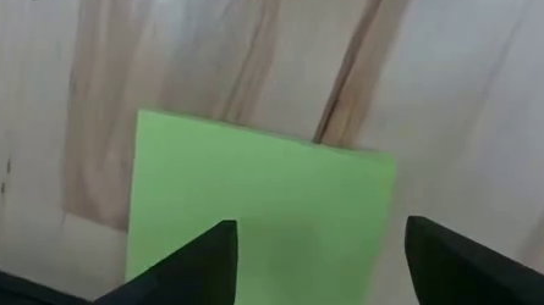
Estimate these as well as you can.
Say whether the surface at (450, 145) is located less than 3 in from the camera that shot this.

nope

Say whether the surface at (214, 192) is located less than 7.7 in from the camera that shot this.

yep

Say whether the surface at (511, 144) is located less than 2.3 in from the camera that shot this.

nope

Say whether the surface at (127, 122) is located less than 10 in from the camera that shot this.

yep

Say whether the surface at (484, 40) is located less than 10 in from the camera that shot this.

yep

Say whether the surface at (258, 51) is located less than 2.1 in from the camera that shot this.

nope

